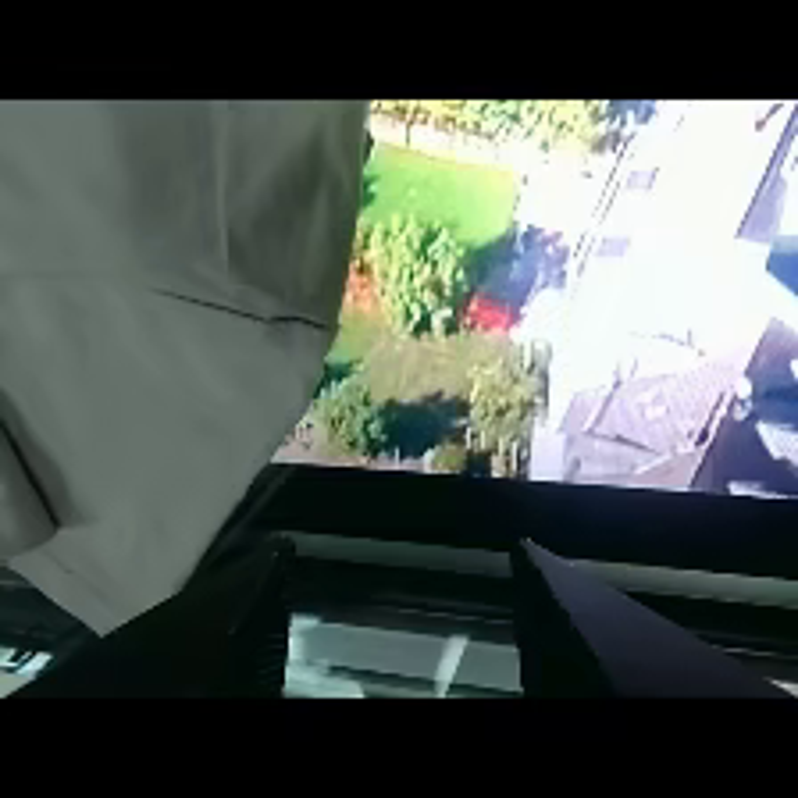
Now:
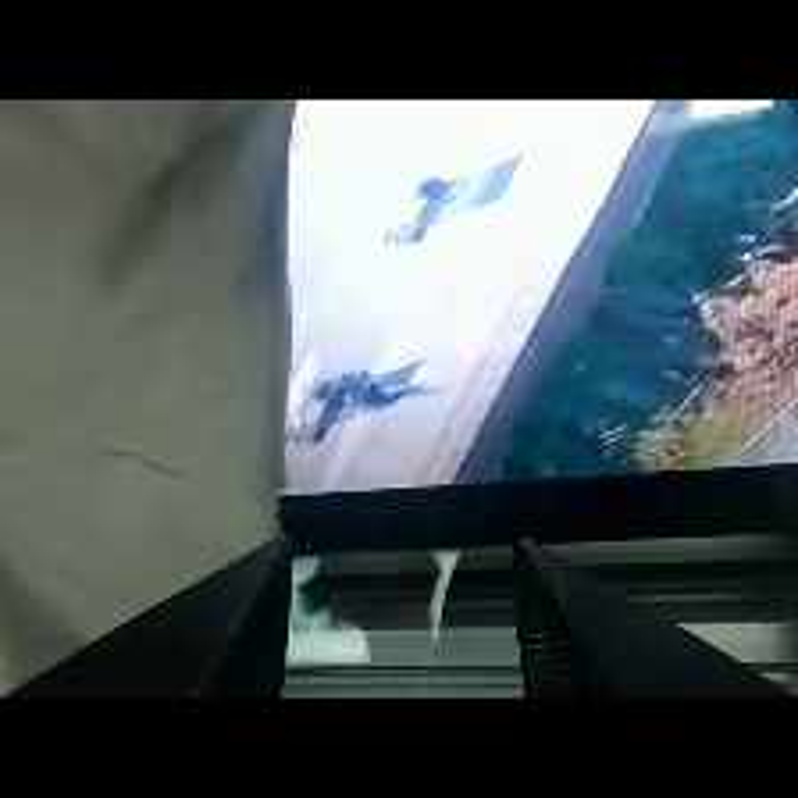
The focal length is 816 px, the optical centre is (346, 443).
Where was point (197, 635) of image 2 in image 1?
on the gripper
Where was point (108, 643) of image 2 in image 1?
on the gripper
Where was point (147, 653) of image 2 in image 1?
on the gripper
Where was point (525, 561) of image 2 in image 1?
on the gripper
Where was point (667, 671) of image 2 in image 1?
on the gripper
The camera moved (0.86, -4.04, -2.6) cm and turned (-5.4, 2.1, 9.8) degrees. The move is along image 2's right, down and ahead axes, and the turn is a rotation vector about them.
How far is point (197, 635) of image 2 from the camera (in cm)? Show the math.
Match in image 1: it moves with the camera, so can't triangulate
Depth by eye: about 11.5 cm
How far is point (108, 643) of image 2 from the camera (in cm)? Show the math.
Match in image 1: it moves with the camera, so can't triangulate
Depth by eye: about 11.3 cm
